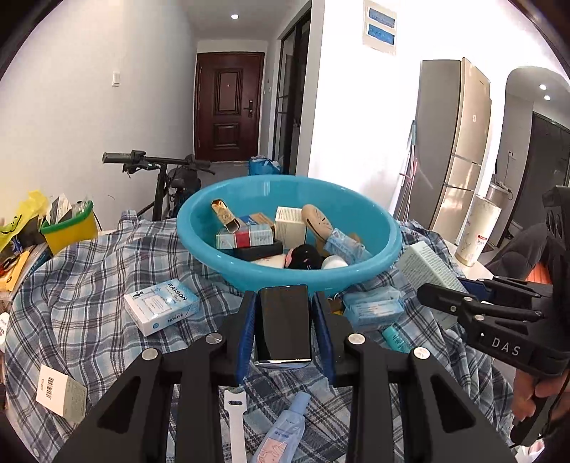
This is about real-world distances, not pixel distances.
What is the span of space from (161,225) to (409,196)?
5.822 ft

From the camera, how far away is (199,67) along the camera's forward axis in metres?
2.75

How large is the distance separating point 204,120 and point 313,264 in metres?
4.07

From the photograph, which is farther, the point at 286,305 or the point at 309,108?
the point at 309,108

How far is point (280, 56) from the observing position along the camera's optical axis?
2248mm

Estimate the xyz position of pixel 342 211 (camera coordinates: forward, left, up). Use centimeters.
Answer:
(43.7, -11.9, 5.9)

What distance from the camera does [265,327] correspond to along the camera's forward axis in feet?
0.33

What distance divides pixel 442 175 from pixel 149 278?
184.2 centimetres

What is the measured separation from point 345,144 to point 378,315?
1.54m

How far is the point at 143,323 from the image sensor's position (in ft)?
0.62

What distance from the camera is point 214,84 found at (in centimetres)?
302.6

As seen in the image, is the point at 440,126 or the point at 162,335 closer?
the point at 162,335

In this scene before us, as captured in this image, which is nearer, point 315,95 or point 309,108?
point 315,95

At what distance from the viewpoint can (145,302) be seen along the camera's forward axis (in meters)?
0.22

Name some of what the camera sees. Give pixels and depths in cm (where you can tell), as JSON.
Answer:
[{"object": "white strap", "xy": [237, 424], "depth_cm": 14.3}, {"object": "blue plastic basin", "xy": [228, 264], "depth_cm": 20.8}, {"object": "RAISON box", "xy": [162, 306], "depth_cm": 22.3}, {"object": "shiny black box", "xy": [283, 322], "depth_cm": 10.3}, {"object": "yellow bin", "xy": [71, 228]}, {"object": "white barcode box", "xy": [61, 395]}]

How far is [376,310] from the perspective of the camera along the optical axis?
0.24 m

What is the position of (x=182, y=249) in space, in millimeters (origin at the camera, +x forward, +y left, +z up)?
(373, 188, -17)

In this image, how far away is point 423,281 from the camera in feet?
0.51
